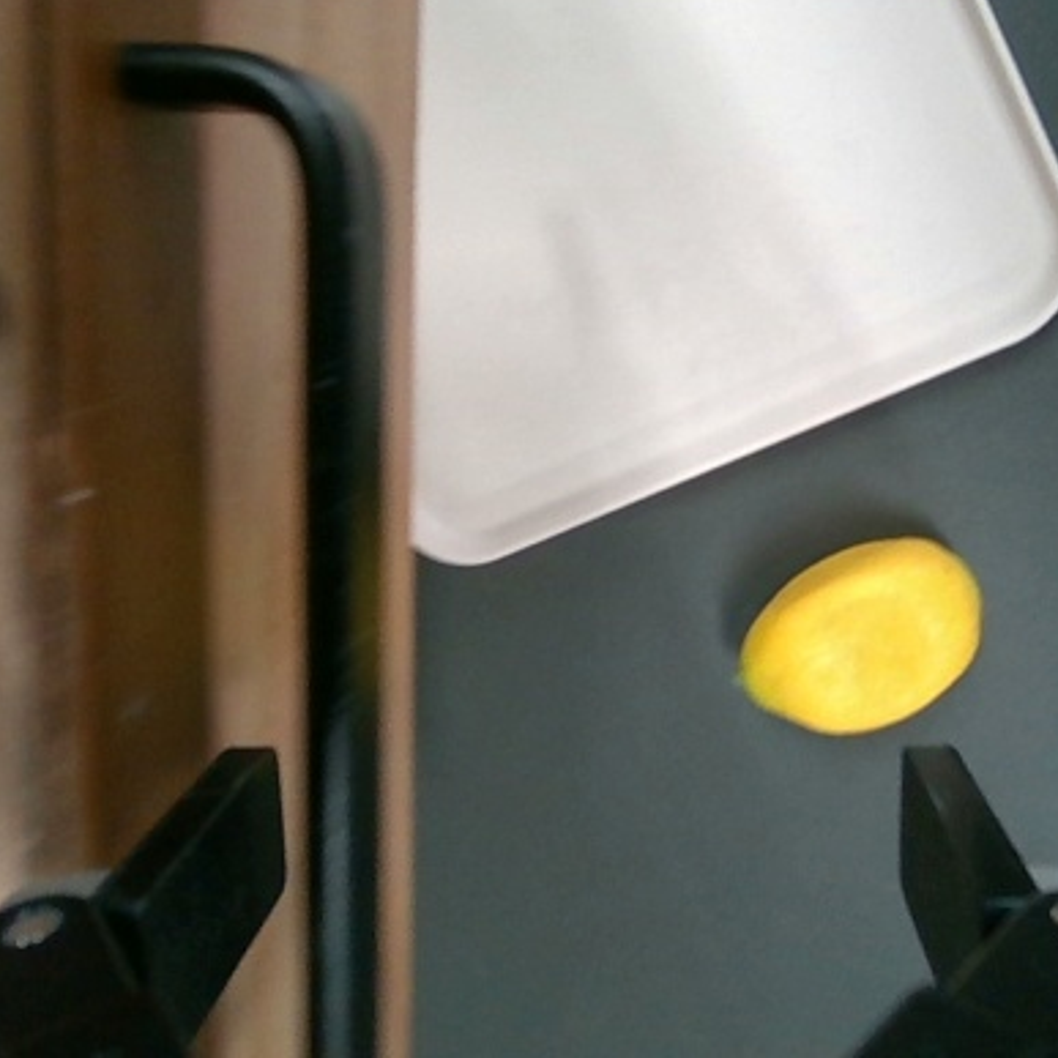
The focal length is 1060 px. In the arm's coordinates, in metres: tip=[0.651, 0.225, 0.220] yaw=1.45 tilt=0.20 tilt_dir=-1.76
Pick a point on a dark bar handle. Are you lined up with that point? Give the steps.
Dark bar handle: at (340, 539)
Where the gripper would land: (750, 471)
Error right in the image: about -0.027 m
Error up in the image: about 0.038 m (as if seen from straight overhead; perspective puts the point's pixel below the landing spot)
Image right, in the arm's axes = (cos(yaw), sin(yaw)) = (cos(1.45), sin(1.45)) = (0.121, 0.993)
Image up, in the arm's axes = (-sin(yaw), cos(yaw)) = (-0.993, 0.121)
Move = error right * image right + error up * image up = -0.027 * (0.121, 0.993) + 0.038 * (-0.993, 0.121) = (-0.041, -0.022) m
Goal = tip + move = (0.651, 0.225) + (-0.041, -0.022) = (0.610, 0.203) m
Length of the move = sqrt((-0.041)^2 + (-0.022)^2) = 0.047 m
Lined up (within 0.02 m)? 0.047 >= 0.02, so no
